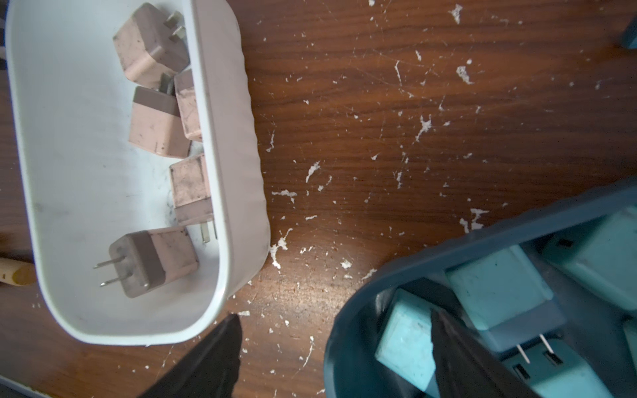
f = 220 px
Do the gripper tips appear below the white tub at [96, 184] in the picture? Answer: yes
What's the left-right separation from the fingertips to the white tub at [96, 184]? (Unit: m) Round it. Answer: left: 0.20 metres
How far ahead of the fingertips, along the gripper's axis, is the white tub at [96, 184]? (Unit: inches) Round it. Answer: 4 inches
